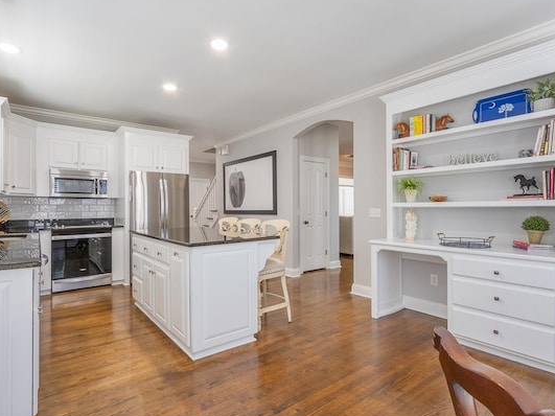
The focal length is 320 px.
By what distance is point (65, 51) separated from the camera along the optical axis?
293 centimetres

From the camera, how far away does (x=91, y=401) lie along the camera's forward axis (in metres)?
1.89

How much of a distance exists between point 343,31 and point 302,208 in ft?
10.3

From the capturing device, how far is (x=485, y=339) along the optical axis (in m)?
2.61

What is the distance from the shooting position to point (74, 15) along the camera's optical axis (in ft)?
7.83

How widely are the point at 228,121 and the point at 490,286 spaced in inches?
170

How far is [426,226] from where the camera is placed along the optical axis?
3555 millimetres

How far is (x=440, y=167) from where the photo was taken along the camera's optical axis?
10.3 ft

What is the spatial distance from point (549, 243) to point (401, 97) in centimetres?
185

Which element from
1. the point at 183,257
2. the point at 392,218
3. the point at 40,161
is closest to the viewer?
the point at 183,257

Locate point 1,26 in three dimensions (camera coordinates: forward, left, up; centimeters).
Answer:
(249, 222, 146)

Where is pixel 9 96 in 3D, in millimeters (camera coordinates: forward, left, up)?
(4042, 3485, 1449)

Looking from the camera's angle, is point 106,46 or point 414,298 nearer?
point 106,46

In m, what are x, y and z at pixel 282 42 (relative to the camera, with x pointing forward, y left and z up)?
(2.88, -0.04, 1.48)

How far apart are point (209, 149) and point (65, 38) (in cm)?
513

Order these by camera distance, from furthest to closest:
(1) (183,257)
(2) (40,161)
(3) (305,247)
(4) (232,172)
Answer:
(4) (232,172) > (3) (305,247) > (2) (40,161) > (1) (183,257)

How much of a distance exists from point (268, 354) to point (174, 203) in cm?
333

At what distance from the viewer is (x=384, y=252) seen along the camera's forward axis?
3.47m

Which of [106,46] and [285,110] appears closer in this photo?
[106,46]

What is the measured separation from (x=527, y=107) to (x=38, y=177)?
5.70 metres

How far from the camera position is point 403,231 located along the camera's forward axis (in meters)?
3.64

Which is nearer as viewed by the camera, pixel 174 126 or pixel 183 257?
pixel 183 257

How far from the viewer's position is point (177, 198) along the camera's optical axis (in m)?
5.21
